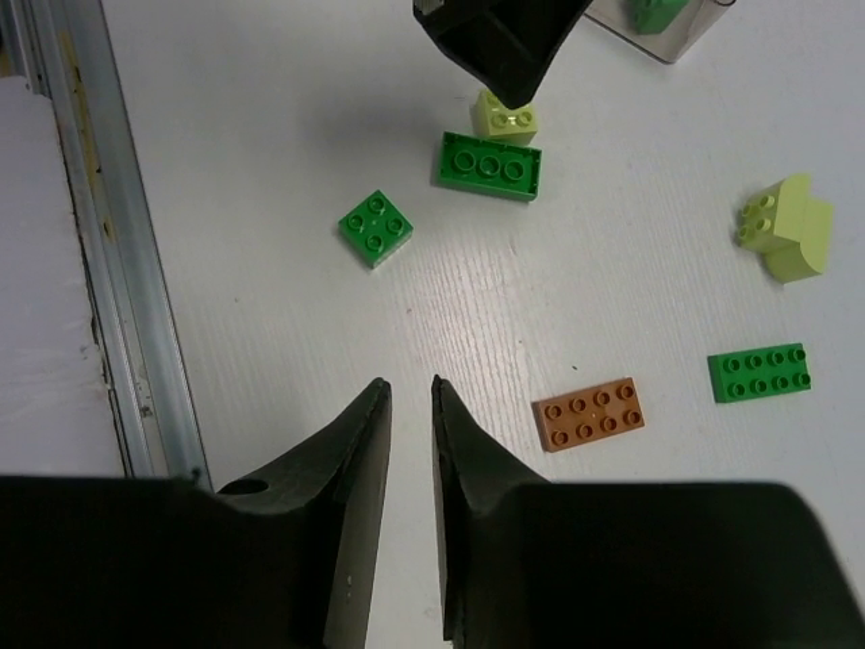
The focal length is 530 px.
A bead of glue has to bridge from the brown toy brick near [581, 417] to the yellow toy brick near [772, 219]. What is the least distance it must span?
about 12.2 cm
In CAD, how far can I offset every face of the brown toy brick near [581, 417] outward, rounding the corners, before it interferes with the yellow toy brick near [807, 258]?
about 12.7 cm
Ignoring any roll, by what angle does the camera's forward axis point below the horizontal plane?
about 80 deg
